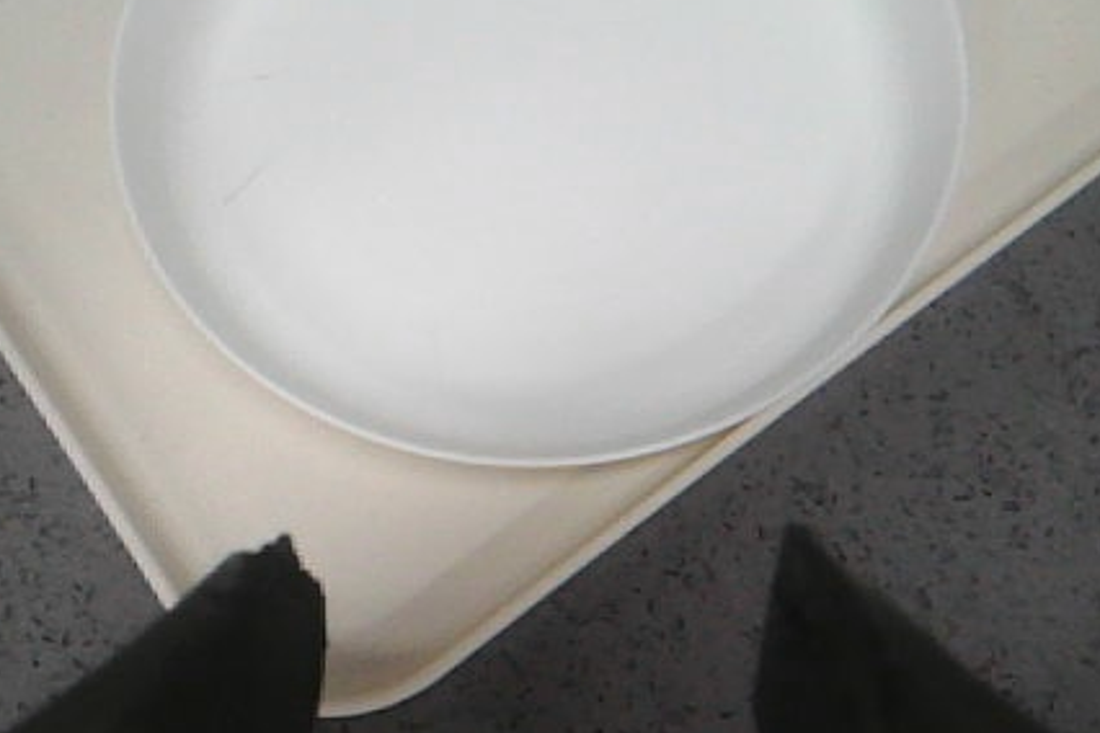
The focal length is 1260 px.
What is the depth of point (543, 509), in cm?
25.7
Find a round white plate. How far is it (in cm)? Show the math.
Position in the image: (540, 109)
Endpoints: (114, 129), (959, 129)
Size in the image = 959 - 114 = 845 px
True size ~ 18.1 cm
Distance from the camera = focal length * true size / size in the image = 1260 * 18.1 / 845 = 27.0 cm
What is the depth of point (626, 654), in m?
0.247
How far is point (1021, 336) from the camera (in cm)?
26.9
